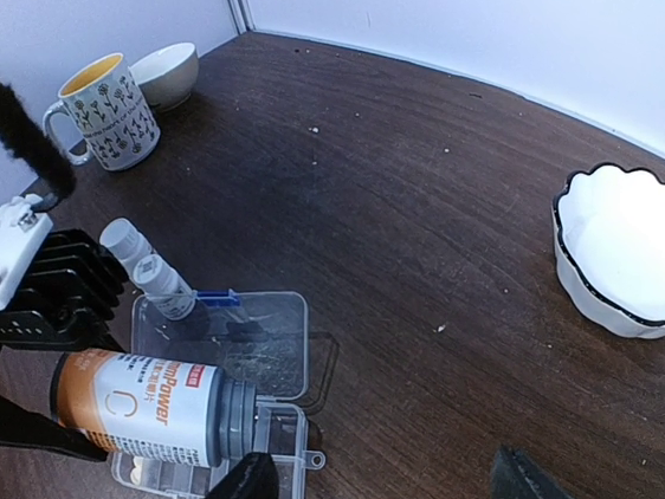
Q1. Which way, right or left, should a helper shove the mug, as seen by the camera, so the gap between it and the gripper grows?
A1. Left.

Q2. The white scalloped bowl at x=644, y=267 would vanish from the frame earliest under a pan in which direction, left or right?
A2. Left.

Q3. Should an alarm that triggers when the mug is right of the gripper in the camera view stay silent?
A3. Yes.

